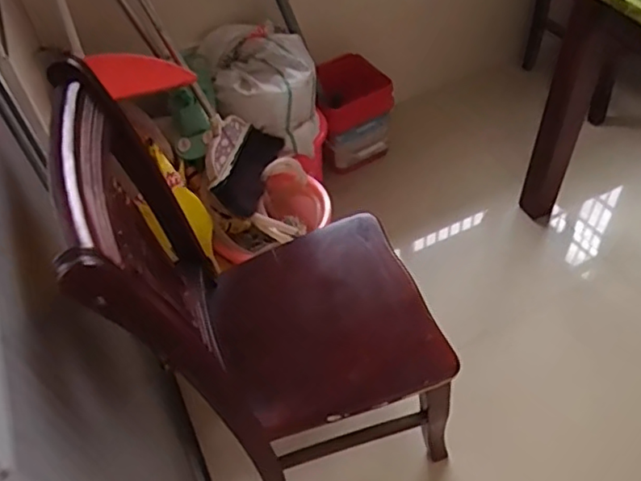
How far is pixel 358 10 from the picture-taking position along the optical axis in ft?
6.888

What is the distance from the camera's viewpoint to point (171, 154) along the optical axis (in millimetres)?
1715

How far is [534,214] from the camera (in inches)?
77.49

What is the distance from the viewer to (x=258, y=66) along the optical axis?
5.835 feet

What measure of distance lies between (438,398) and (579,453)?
652 mm

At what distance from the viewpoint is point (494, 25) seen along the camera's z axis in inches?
93.11

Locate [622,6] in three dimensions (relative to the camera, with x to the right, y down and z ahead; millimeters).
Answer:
(624, -486, 1239)

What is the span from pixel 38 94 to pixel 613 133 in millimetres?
2015

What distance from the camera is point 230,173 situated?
4.980ft

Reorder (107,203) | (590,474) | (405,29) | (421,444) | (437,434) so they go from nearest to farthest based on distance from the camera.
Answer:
(107,203) < (437,434) < (421,444) < (590,474) < (405,29)

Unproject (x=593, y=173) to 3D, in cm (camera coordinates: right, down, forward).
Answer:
(110.2, -27.2, 241.4)

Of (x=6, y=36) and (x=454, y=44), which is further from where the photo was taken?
(x=454, y=44)

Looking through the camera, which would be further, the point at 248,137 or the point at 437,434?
the point at 248,137

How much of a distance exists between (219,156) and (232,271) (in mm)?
362

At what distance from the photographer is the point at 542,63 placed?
2543mm

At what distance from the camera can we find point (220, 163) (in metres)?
1.525

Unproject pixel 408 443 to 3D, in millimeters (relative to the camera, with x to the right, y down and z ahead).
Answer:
(215, 495, 1459)

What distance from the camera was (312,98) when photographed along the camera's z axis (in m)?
1.810

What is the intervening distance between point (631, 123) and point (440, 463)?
1460mm

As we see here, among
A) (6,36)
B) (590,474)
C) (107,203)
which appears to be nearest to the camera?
(107,203)

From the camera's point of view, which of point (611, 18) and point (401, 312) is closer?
point (401, 312)

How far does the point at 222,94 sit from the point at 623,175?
1553 millimetres

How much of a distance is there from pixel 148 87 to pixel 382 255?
0.677m
